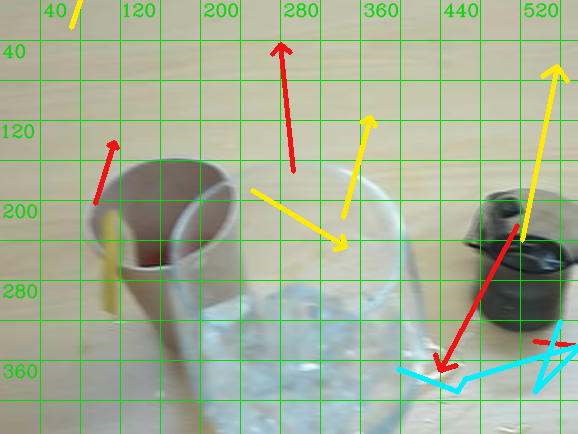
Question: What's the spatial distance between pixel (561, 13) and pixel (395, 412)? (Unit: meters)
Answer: The distance separating pixel (561, 13) and pixel (395, 412) is roughly 0.477 m.

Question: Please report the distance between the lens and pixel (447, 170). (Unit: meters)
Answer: The distance from the camera to pixel (447, 170) is 0.486 m.

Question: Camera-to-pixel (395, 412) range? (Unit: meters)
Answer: Pixel (395, 412) lies at roughly 0.224 m from the camera.

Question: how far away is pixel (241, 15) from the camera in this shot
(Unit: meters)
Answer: The z-distance from the camera to pixel (241, 15) is 0.642 m.

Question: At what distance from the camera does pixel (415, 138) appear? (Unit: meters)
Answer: Relative to the camera, pixel (415, 138) sits at a depth of 0.511 m.

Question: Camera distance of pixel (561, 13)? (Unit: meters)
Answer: In camera coordinates, pixel (561, 13) has a depth of 0.593 m.

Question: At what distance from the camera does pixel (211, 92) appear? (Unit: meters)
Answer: The distance between the lens and pixel (211, 92) is 0.572 m.

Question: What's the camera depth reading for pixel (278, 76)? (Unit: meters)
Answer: The distance from the camera to pixel (278, 76) comes out to 0.577 m.

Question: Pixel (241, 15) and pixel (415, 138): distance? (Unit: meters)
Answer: The Euclidean distance from pixel (241, 15) to pixel (415, 138) measures 0.220 m.

